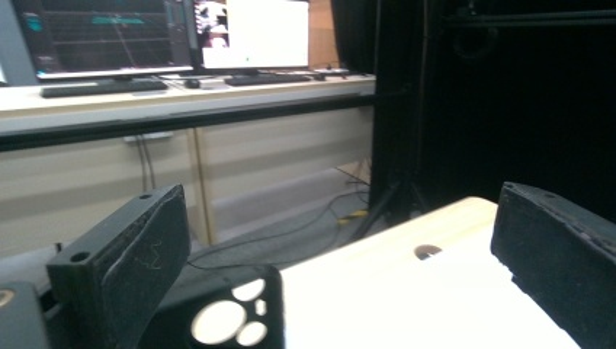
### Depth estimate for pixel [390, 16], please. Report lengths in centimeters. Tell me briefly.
Looking through the camera, pixel [390, 16] is about 121.7 cm away.

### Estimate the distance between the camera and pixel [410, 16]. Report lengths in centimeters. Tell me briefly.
Looking through the camera, pixel [410, 16] is about 125.1 cm away.

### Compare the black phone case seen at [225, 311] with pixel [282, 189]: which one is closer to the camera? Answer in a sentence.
Comparing the black phone case seen at [225, 311] and pixel [282, 189], the smaller distance from the camera belongs to the black phone case seen at [225, 311].

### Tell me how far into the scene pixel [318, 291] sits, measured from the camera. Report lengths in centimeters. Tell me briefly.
From the lens, pixel [318, 291] is about 40.6 cm away.

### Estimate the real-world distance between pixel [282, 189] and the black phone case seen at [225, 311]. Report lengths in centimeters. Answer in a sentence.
The estimated distance from the black phone case seen at [225, 311] to pixel [282, 189] is 175.5 cm.

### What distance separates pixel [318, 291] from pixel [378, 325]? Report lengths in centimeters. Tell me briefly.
The straight-line distance between pixel [318, 291] and pixel [378, 325] is 9.3 cm.

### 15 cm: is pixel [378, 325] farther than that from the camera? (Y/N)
Y.

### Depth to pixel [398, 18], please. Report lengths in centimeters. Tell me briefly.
The photo places pixel [398, 18] at a depth of 123.4 cm.

